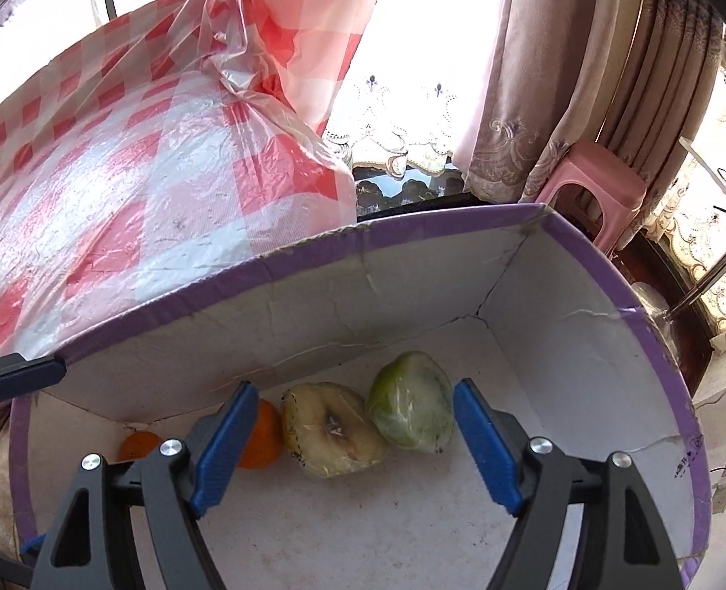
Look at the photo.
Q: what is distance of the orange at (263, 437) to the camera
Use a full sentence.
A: From the viewpoint of this photo, the orange at (263, 437) is 14.9 cm away.
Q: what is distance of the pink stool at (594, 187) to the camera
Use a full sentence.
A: From the viewpoint of this photo, the pink stool at (594, 187) is 64.9 cm away.
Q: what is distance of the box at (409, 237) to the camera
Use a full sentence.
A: From the viewpoint of this photo, the box at (409, 237) is 13.2 cm away.
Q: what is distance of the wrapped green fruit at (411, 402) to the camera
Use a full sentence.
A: From the viewpoint of this photo, the wrapped green fruit at (411, 402) is 15.3 cm away.
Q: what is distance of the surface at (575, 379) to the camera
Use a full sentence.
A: From the viewpoint of this photo, the surface at (575, 379) is 15.4 cm away.
